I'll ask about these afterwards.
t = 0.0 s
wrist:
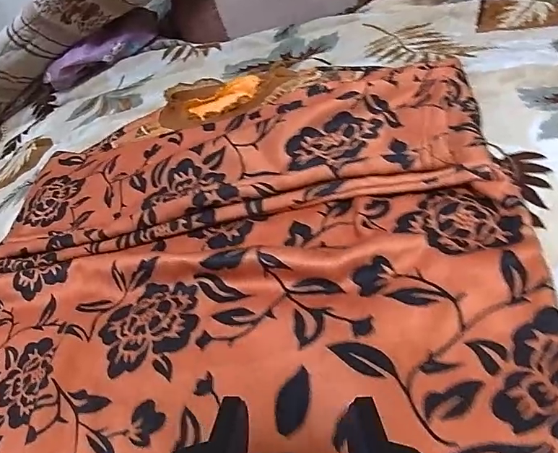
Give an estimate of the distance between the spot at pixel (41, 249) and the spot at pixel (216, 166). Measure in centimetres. about 17.5 cm
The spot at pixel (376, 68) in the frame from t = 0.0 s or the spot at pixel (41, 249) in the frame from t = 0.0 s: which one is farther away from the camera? the spot at pixel (376, 68) in the frame from t = 0.0 s
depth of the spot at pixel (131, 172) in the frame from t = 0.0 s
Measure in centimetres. about 40.7 cm
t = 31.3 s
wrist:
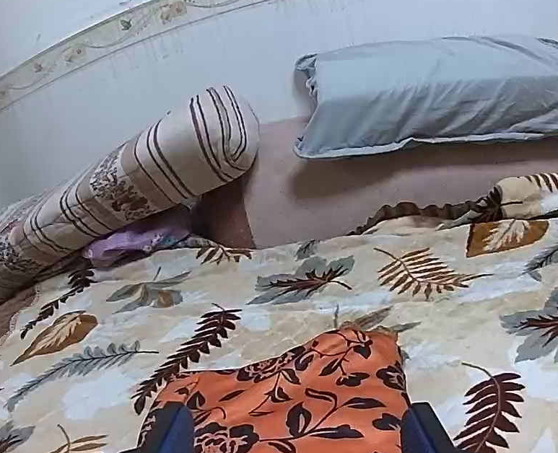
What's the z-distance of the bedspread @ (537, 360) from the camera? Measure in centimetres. about 39.4 cm
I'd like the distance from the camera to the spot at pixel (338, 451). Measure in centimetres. about 29.7 cm
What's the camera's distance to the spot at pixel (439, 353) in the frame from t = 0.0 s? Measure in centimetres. about 18.9 cm
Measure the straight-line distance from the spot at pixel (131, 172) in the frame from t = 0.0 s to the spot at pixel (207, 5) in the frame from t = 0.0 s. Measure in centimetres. about 41.3 cm
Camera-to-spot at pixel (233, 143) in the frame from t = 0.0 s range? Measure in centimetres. about 36.3 cm
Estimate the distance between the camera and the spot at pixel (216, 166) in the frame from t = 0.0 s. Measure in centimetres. about 35.5 cm
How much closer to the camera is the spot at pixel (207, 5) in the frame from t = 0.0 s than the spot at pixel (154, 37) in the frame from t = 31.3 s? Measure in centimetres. 36.1 cm
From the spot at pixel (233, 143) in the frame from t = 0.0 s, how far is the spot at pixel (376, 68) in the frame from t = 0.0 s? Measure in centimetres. about 17.5 cm
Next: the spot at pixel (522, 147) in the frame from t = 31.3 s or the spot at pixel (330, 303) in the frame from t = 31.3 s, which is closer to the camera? the spot at pixel (330, 303) in the frame from t = 31.3 s
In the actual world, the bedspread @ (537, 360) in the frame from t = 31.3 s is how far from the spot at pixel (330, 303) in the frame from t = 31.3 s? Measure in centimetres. about 28.5 cm
